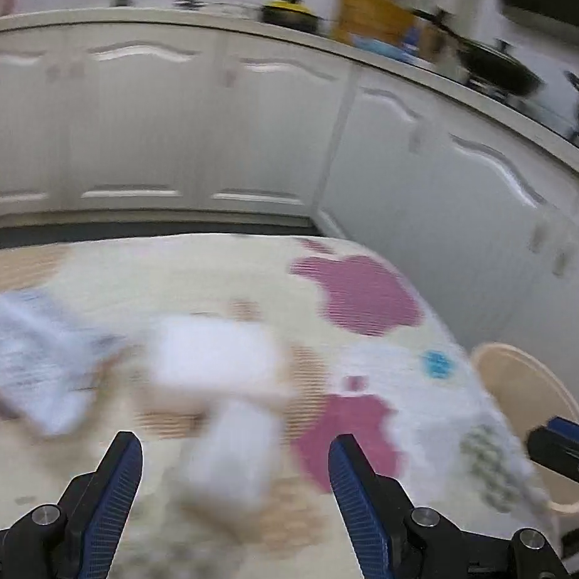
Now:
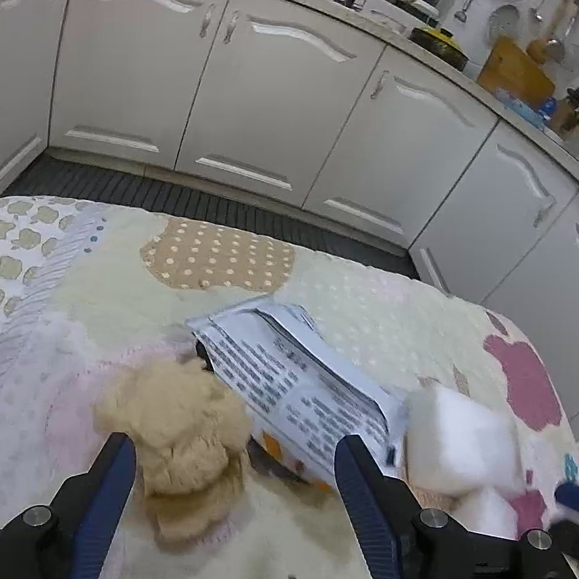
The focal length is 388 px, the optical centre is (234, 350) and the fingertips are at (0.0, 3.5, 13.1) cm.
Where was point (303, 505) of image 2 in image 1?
[28, 434]
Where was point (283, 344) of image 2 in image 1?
out of view
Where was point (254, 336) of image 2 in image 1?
out of view
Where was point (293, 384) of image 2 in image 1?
[2, 348]
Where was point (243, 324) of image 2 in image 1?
out of view
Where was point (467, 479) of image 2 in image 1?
[193, 394]
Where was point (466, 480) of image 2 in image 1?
[193, 395]
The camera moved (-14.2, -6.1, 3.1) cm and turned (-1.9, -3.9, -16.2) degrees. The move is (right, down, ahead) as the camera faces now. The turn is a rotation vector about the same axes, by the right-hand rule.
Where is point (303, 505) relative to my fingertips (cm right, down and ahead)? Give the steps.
In image 1: (28, 434)
Lens distortion: too large to triangulate
Estimated depth: about 17.4 cm
Right of the camera: about 3.3 cm
Down from the camera: about 7.5 cm
From the fingertips = (right, down, depth) - fingertips = (3.3, 7.5, 17.4) - (0.0, 3.5, 13.1) = (3.3, 4.0, 4.3) cm
Would the fingertips close on that exact spot? no
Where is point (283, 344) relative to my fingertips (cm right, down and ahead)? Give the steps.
In image 1: out of view, so can't triangulate
Estimated depth: about 18.1 cm
Right of the camera = (x - centre x) * depth / focal length = (283 - 234) * 18.1 / 388 = 2.3 cm
Down from the camera = (y - centre y) * depth / focal length = (344 - 350) * 18.1 / 388 = -0.3 cm
From the fingertips = (right, down, depth) - fingertips = (2.3, -0.3, 18.1) - (0.0, 3.5, 13.1) = (2.3, -3.8, 5.0) cm
Would the fingertips close on that exact spot? no
